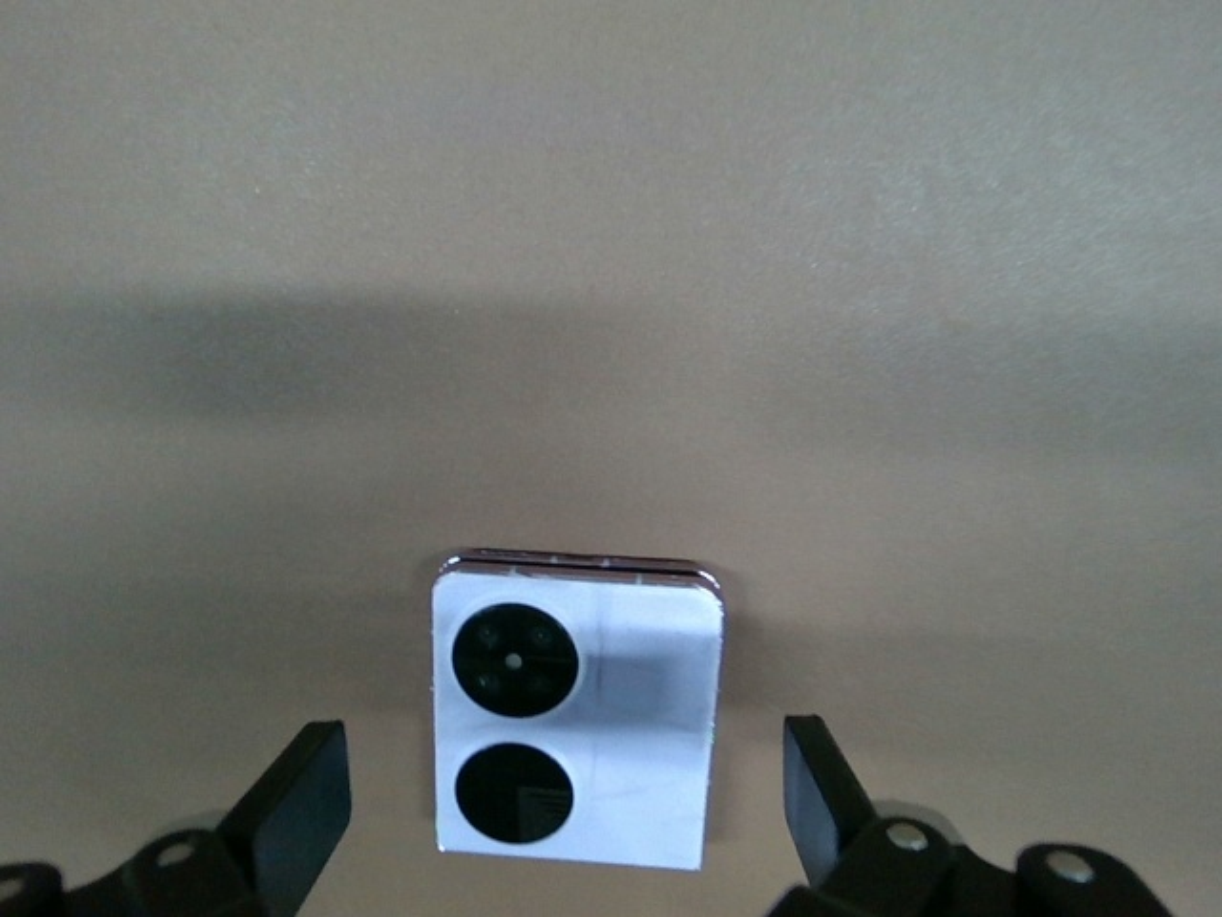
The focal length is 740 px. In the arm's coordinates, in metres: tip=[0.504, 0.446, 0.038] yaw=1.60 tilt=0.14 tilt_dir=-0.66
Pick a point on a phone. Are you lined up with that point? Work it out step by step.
Phone: pixel (575, 711)
Spot straight below the gripper: (578, 684)
Offset right in the image ≈ -0.001 m
Offset up in the image ≈ -0.008 m
Image right, in the arm's axes = (cos(yaw), sin(yaw)) = (cos(1.60), sin(1.60)) = (-0.029, 1.000)
Image up, in the arm's axes = (-sin(yaw), cos(yaw)) = (-1.000, -0.029)
Move = offset right × image right + offset up × image up = -0.001 × (-0.029, 1.000) + (-0.008) × (-1.000, -0.029) = (0.008, -0.001) m
Target = tip + move = (0.504, 0.446) + (0.008, -0.001) = (0.512, 0.445) m
Distance to move = √(0.008² + (-0.001)²) = 0.008 m
Lined up (within 0.02 m)? 0.008 < 0.02, so yes
